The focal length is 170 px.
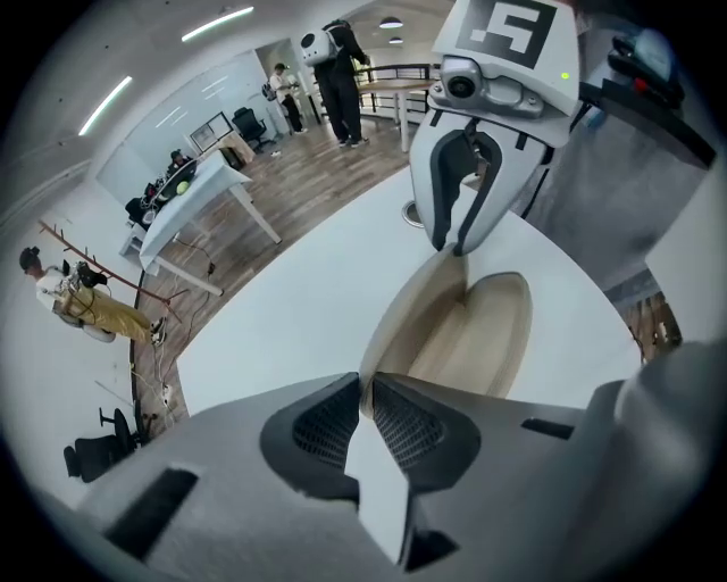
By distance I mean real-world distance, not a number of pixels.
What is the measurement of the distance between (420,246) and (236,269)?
1782 mm

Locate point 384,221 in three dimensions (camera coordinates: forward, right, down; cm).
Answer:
(25.6, 3.1, -10.6)

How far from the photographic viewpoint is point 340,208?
1479mm

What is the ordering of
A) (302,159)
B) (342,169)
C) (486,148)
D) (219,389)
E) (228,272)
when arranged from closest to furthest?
(486,148)
(219,389)
(228,272)
(342,169)
(302,159)

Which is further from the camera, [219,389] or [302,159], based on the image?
[302,159]

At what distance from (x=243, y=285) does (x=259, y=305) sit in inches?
56.48

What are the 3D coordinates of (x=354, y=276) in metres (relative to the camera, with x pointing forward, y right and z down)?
(0.226, -0.013, -0.016)

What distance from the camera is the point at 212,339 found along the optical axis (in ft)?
0.717

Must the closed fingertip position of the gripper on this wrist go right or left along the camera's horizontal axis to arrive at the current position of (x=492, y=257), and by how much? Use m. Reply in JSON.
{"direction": "right", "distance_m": 0.173}

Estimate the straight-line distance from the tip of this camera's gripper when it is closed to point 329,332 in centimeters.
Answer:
10.4

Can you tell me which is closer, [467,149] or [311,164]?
[467,149]

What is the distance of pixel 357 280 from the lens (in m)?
0.224

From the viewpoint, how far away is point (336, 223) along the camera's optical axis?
26.7 centimetres

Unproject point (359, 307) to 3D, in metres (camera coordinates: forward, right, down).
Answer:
(0.208, -0.006, 0.022)

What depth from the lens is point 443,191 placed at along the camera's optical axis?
5.09 inches

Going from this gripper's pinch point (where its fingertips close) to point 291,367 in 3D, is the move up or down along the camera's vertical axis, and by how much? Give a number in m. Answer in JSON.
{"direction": "down", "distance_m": 0.042}

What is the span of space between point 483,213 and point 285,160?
3.247 meters

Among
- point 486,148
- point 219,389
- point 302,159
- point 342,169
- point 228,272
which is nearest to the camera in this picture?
point 486,148

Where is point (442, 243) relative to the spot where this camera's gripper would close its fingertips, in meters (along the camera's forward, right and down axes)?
(0.029, 0.059, -0.093)

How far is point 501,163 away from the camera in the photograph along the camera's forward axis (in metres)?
0.090

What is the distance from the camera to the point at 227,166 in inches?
29.05

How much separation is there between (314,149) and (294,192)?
1.203 m

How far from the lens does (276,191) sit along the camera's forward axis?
1861 millimetres

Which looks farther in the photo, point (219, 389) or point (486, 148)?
point (219, 389)

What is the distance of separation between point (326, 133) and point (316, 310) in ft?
12.312

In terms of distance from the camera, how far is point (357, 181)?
1.615 m

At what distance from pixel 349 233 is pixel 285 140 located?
4382 millimetres
